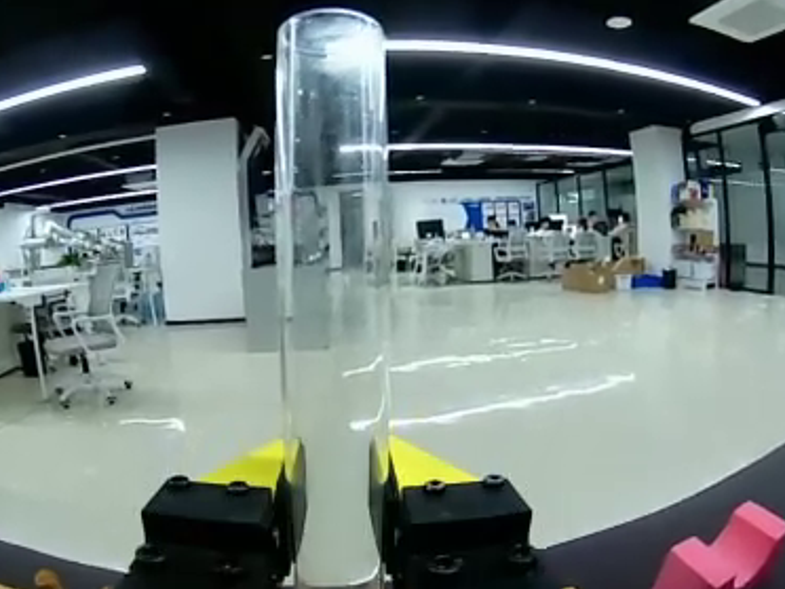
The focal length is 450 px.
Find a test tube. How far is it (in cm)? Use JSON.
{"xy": [332, 220], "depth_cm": 9.5}
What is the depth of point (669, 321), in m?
3.497
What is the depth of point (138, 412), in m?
2.378
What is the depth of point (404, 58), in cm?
382.9
